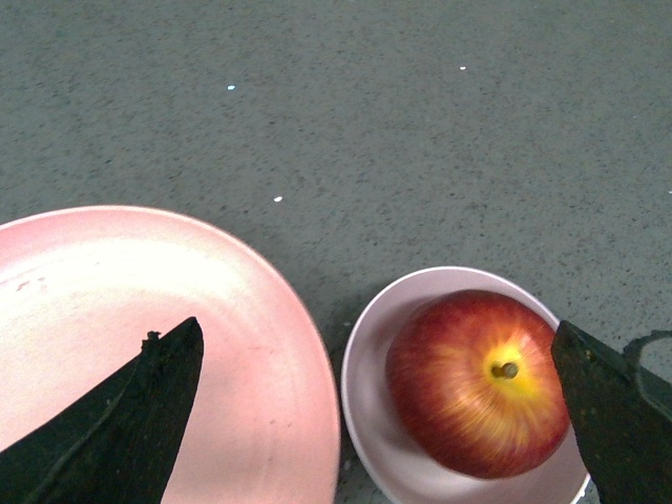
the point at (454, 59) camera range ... 0.378 m
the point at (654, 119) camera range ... 0.386 m
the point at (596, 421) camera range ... 0.086 m
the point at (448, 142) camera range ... 0.327 m
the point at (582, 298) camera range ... 0.277 m
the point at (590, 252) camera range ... 0.296 m
